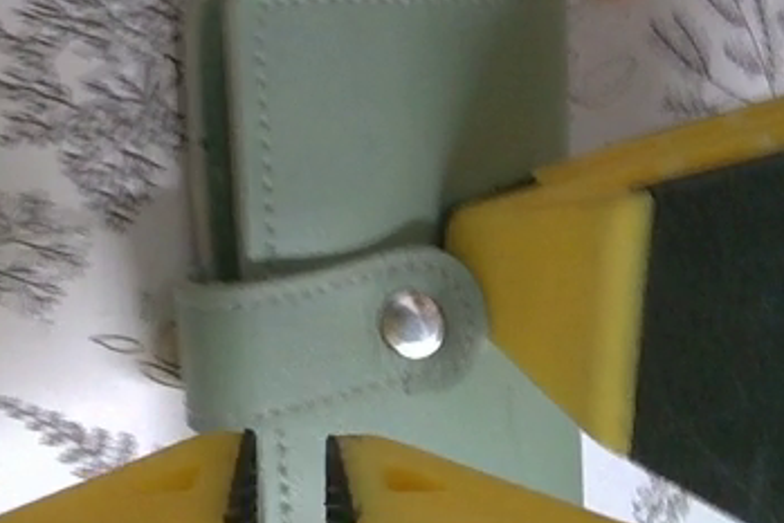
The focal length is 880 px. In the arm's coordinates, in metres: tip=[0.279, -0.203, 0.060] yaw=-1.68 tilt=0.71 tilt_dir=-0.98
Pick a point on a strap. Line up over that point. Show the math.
Strap: pixel (290, 346)
Where the gripper would land: (124, 380)
Offset right in the image ≈ 0.018 m
Offset up in the image ≈ 0.006 m
Image right, in the arm's axes = (cos(yaw), sin(yaw)) = (cos(-1.68), sin(-1.68)) = (-0.109, -0.994)
Image up, in the arm's axes = (-sin(yaw), cos(yaw)) = (0.994, -0.109)
Move = offset right × image right + offset up × image up = 0.018 × (-0.109, -0.994) + 0.006 × (0.994, -0.109) = (0.004, -0.019) m
Goal = tip + move = (0.279, -0.203) + (0.004, -0.019) = (0.283, -0.222) m
Distance to move = √(0.004² + (-0.019)²) = 0.019 m
Lined up before the move (within 0.02 m)? 0.019 < 0.02, so yes
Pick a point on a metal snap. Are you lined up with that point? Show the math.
Metal snap: pixel (412, 326)
Where the gripper would land: (124, 380)
Offset right in the image ≈ 0.036 m
Offset up in the image ≈ 0.007 m
Image right, in the arm's axes = (cos(yaw), sin(yaw)) = (cos(-1.68), sin(-1.68)) = (-0.109, -0.994)
Image up, in the arm's axes = (-sin(yaw), cos(yaw)) = (0.994, -0.109)
Move = offset right × image right + offset up × image up = 0.036 × (-0.109, -0.994) + 0.007 × (0.994, -0.109) = (0.003, -0.037) m
Goal = tip + move = (0.279, -0.203) + (0.003, -0.037) = (0.282, -0.240) m
Distance to move = √(0.003² + (-0.037)²) = 0.037 m
Lined up (within 0.02 m)? 0.037 ≥ 0.02, so no
